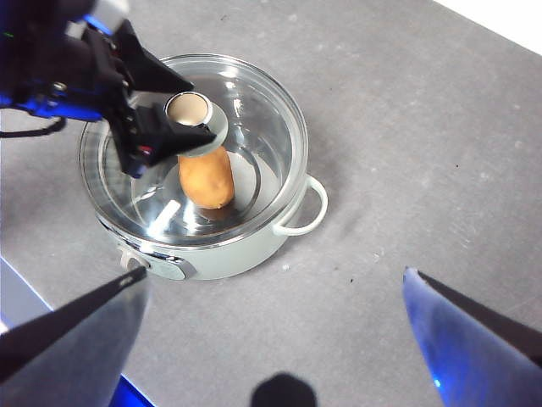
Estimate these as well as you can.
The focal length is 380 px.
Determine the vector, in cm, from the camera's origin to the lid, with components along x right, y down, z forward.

-15.2, 0.9, 45.5

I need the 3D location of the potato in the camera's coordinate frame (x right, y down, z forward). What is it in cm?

-8.1, -2.8, 42.9

